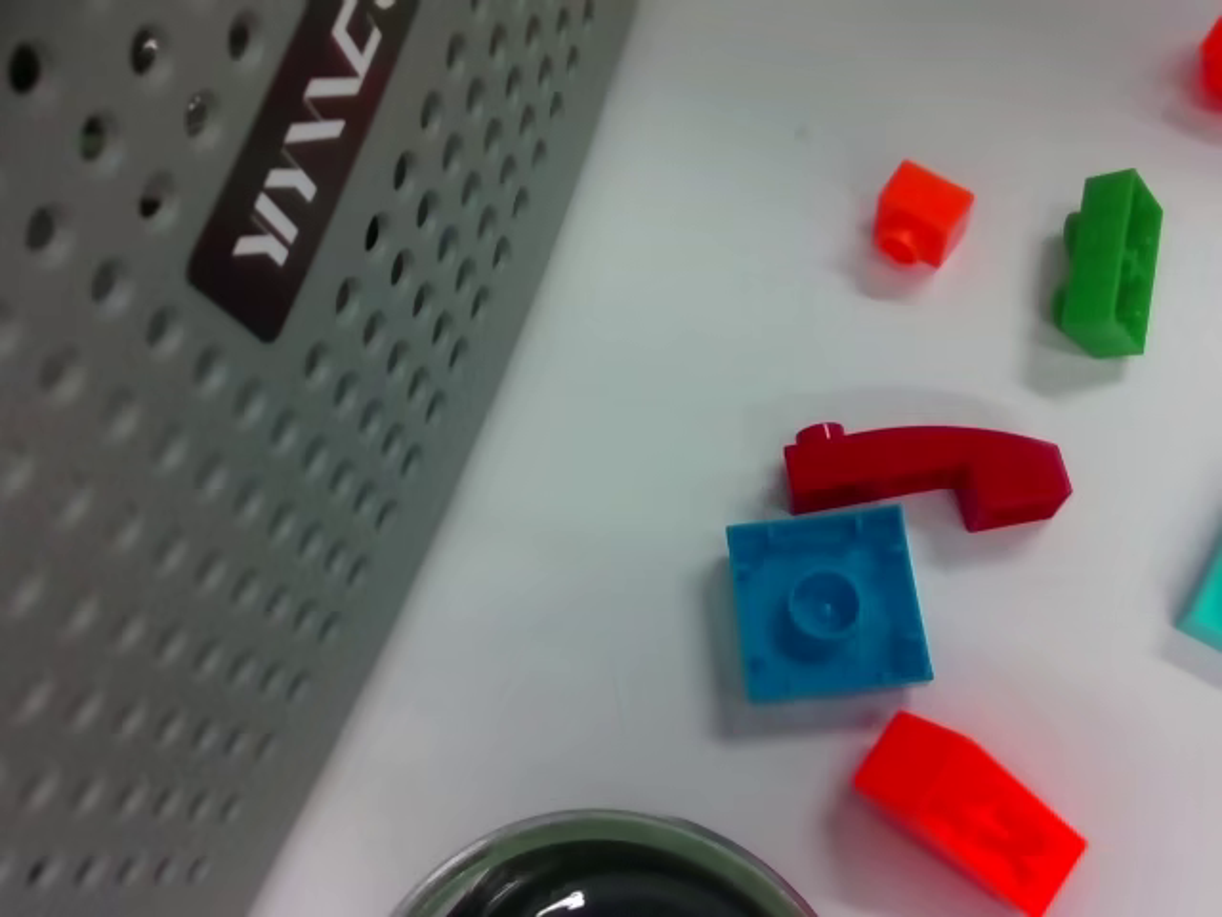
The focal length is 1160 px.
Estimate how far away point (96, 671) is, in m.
0.14
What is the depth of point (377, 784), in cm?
22.2
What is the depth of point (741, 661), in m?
0.22
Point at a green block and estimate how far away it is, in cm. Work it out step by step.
Pixel: (1100, 304)
Opposite edges: (1094, 356), (1119, 172)
Size in pixels = √((1119 − 1094)² + (356 − 172)²) = 186 px
Actual size ≈ 3.5 cm
Depth = focal length × actual size / size in pixels = 1160 × 3.5 / 186 = 21.8 cm
